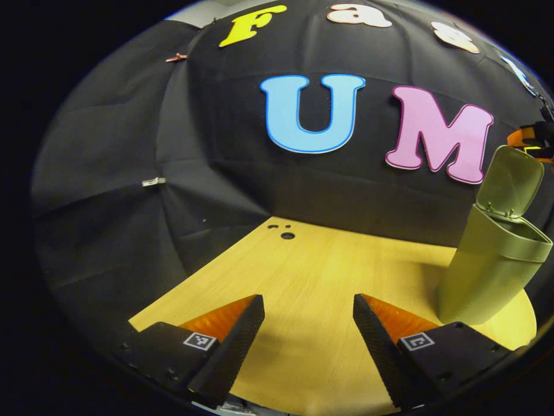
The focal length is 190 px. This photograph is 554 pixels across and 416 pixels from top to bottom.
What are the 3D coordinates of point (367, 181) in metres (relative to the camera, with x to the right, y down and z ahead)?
(0.286, -0.101, 0.549)

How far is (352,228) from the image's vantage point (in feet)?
2.19

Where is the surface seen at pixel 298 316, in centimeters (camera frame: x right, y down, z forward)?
(3.8, 26.3, 34.2)

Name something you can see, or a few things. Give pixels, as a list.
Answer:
- green bin (490, 274)

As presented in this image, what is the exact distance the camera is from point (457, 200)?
40.7 centimetres

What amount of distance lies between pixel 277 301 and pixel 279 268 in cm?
13.4

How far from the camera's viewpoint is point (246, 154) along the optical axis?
0.69 m

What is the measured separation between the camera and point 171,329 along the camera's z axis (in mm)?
76

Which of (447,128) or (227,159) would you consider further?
(227,159)

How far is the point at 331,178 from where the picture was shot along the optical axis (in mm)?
600

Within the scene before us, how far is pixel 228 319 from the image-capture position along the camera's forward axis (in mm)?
108

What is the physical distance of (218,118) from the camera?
25.55 inches

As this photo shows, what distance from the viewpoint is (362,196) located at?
586mm

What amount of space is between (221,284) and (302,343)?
10.16 inches

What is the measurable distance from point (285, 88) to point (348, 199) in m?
0.48

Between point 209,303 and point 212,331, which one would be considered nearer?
point 212,331

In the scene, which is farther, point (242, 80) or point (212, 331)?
point (242, 80)

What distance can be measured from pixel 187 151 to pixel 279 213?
1.611 feet
